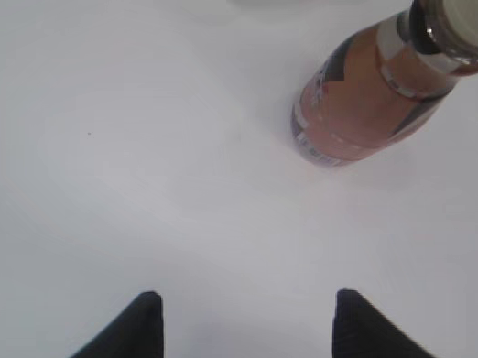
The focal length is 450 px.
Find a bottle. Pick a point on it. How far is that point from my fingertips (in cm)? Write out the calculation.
Where the fingertips would meet: at (249, 323), depth ≈ 12.0 cm
Bottle: at (382, 84), depth ≈ 18.4 cm
Ahead = object depth - fingertip depth = 18.4 - 12.0 = 6.4 cm
Right of the fingertips ≈ 5.5 cm
Down from the fingertips ≈ -8.1 cm
Distance = sqrt(ahead^2 + right^2 + down^2) = sqrt(6.4^2 + 5.5^2 + (-8.1)^2) = 11.7 cm
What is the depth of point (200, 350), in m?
0.263
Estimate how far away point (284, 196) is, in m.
0.279
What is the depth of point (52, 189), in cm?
25.8
